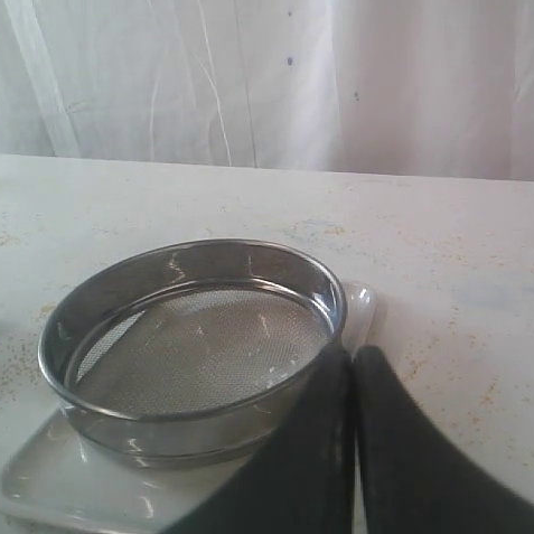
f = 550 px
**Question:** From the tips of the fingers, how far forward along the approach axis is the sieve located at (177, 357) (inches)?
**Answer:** 10.5 in or so.

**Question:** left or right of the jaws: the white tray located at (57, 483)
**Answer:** Left, judging by the image.

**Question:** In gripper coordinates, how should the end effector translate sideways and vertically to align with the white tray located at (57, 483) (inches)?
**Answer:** It's 6.6 in to the left and 6.9 in down.

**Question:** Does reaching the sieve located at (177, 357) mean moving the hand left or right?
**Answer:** I'm going with left.

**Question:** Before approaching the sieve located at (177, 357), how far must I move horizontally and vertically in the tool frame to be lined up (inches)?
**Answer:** The sideways and vertical offset from the gripper's axis to the sieve located at (177, 357) is 4.9 in to the left and 6.1 in down.

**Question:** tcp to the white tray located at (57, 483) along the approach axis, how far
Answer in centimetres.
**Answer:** Looks like 16.0 cm.

